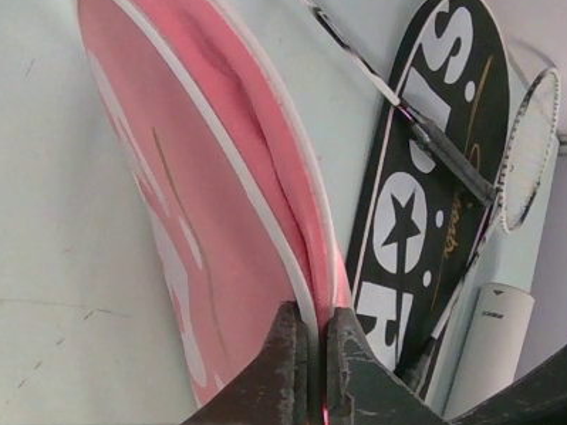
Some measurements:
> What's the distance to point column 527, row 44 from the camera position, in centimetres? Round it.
about 75 cm
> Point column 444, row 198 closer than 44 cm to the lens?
no
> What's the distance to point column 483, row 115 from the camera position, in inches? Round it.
about 26 in
